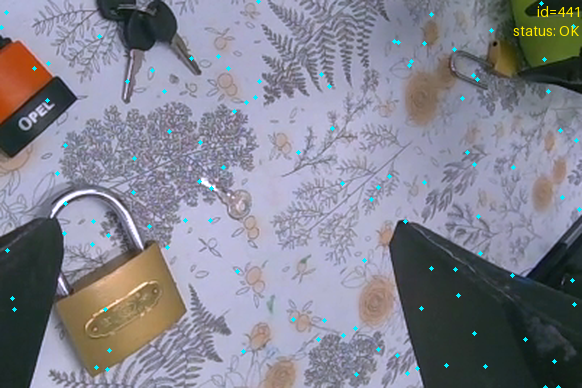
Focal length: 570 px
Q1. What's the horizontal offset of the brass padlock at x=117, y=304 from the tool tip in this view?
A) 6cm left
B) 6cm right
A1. A

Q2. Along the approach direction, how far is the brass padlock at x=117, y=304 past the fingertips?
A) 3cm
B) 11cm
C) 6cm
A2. C

